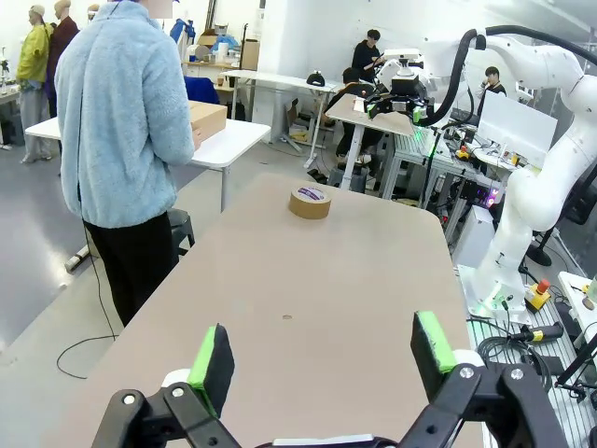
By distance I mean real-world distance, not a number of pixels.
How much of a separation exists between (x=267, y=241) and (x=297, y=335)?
273 mm

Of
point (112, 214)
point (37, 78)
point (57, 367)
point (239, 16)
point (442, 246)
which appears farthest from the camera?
point (239, 16)

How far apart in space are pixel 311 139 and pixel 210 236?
3414mm

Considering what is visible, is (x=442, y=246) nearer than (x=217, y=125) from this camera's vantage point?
Yes

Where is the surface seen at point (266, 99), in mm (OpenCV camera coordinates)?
(-339, -1438, 3597)

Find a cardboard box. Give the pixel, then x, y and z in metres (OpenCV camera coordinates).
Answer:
[207,116], at (-0.347, -0.434, 1.238)

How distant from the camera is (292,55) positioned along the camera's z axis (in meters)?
3.650

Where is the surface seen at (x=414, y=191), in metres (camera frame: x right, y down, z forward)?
(0.998, -0.305, 2.733)

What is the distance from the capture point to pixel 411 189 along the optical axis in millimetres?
2743

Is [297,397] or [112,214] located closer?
[297,397]

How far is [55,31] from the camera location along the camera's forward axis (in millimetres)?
2047

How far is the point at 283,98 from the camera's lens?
12.152ft

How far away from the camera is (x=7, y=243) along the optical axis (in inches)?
69.66

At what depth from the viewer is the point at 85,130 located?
0.645 meters

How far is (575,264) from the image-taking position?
265.1 centimetres

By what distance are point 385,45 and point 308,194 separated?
12.101 ft

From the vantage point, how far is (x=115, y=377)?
1.338 feet

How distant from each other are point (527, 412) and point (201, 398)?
0.332ft
